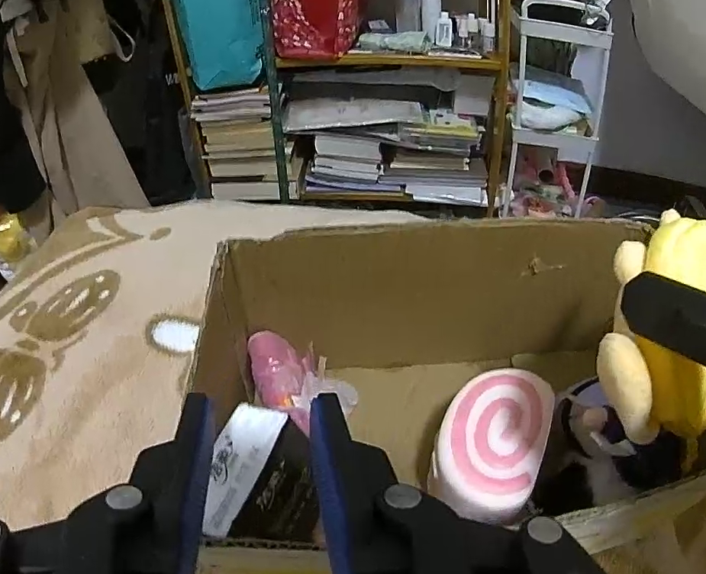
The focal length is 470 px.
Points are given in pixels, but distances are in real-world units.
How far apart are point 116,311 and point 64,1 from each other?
814 millimetres

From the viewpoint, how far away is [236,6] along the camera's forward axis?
2.473 ft

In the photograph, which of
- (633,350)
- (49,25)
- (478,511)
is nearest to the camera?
(633,350)

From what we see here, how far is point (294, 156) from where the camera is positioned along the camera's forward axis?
3.415ft

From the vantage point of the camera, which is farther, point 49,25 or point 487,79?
point 487,79

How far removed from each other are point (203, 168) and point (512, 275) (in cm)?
93.4

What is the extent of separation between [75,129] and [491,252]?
3.140ft

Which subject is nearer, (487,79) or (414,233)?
(414,233)

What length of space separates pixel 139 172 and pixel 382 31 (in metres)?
0.656

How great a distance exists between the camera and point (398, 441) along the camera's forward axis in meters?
0.263

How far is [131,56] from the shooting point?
35.74 inches

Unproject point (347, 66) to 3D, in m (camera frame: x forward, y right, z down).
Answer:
(0.942, 0.004, -0.473)

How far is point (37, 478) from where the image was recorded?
22.3 centimetres

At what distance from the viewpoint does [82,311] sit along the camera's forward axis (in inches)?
14.03

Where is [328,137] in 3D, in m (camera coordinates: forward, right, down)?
(1.011, -0.047, -0.332)

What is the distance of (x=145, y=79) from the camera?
37.43 inches

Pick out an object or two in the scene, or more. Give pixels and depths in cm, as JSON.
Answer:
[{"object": "pink toy", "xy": [275, 364], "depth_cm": 24.1}, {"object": "black-and-white packet", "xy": [261, 475], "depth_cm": 13.5}, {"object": "wooden shelf", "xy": [348, 59], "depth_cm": 87.2}, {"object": "white cart", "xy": [558, 108], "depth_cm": 87.2}, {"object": "pink-and-white swirl plush", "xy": [494, 438], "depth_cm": 20.5}, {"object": "dark plush", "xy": [614, 453], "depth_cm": 17.0}]

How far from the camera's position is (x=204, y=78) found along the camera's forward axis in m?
0.868
